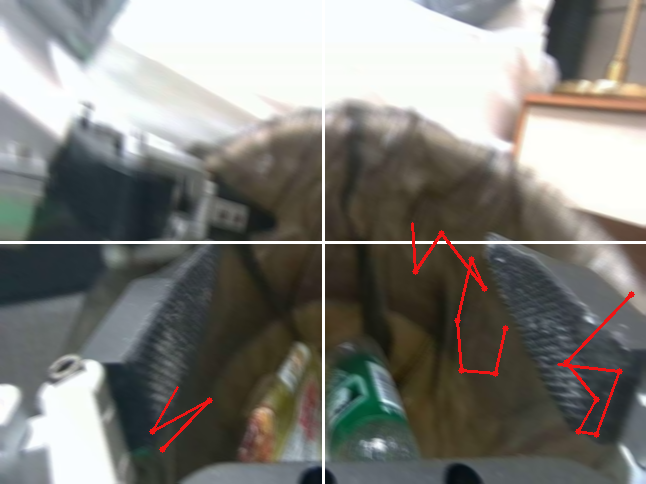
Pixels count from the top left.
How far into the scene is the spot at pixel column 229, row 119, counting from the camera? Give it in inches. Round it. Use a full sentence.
From where the picture was taken, the spot at pixel column 229, row 119 is about 17 inches away.

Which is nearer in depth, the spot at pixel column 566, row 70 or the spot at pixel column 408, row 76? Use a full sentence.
The spot at pixel column 566, row 70 and the spot at pixel column 408, row 76 differ in depth, and the closer of them is the spot at pixel column 408, row 76.

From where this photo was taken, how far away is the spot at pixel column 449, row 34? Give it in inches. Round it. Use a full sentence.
The spot at pixel column 449, row 34 sits 24 inches from the camera.

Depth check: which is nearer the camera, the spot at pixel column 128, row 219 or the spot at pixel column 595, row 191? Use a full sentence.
Looking at the spot at pixel column 128, row 219 and the spot at pixel column 595, row 191, the camera sits closer to the spot at pixel column 128, row 219.

